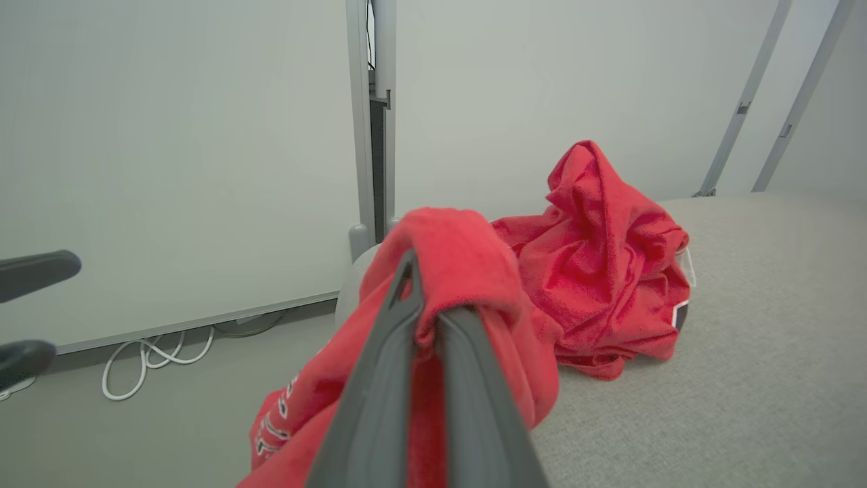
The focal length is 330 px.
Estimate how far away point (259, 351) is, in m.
0.696
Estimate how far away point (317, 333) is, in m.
0.750
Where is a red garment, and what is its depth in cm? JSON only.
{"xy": [603, 278], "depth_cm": 21.5}
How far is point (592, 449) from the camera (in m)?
0.193
